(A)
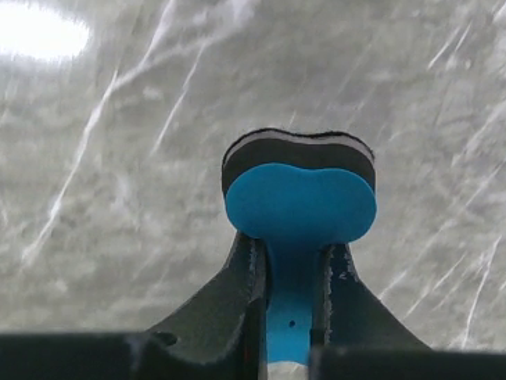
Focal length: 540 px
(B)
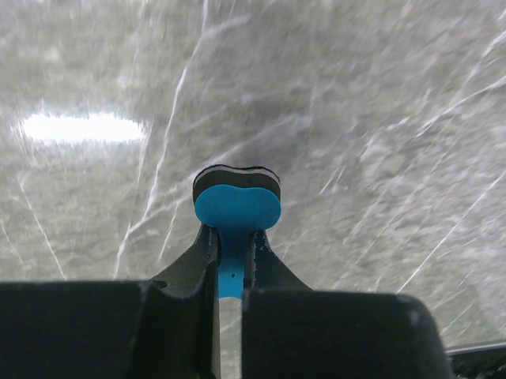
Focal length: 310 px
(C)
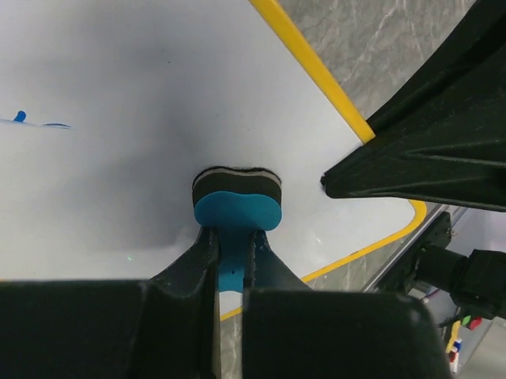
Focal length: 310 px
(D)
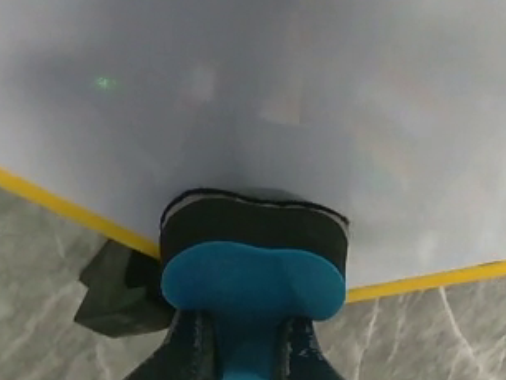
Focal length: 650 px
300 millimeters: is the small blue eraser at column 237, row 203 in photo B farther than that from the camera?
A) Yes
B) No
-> B) No
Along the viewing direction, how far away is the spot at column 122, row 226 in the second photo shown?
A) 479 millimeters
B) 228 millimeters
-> B) 228 millimeters
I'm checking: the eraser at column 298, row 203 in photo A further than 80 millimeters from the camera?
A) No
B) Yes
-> B) Yes
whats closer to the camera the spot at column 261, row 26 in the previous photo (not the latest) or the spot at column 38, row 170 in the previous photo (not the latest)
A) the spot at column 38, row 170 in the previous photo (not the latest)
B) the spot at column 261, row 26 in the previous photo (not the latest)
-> B) the spot at column 261, row 26 in the previous photo (not the latest)
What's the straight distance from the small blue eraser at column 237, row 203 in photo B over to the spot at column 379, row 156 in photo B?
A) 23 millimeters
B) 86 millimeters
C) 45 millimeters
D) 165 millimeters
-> D) 165 millimeters
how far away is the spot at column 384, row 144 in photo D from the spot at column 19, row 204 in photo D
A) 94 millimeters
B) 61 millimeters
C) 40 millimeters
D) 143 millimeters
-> A) 94 millimeters
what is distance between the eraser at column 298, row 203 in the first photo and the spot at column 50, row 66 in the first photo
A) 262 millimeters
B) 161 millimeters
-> B) 161 millimeters
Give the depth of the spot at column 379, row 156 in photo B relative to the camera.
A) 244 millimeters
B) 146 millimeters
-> A) 244 millimeters
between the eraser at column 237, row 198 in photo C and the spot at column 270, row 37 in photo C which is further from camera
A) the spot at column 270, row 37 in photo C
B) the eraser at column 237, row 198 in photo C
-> B) the eraser at column 237, row 198 in photo C
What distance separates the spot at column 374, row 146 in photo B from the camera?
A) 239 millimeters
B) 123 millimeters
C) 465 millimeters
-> A) 239 millimeters
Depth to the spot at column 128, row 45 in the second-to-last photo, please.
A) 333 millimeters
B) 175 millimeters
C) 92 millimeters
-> C) 92 millimeters
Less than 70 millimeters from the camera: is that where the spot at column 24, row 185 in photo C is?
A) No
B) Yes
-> A) No
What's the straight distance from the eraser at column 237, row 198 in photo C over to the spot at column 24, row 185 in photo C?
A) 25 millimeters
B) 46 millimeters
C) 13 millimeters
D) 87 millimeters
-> D) 87 millimeters
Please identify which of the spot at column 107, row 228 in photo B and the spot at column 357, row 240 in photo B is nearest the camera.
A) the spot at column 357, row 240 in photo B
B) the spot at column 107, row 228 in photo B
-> B) the spot at column 107, row 228 in photo B
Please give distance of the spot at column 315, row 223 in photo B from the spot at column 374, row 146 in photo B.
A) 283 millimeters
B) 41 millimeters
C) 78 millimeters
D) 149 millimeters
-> C) 78 millimeters
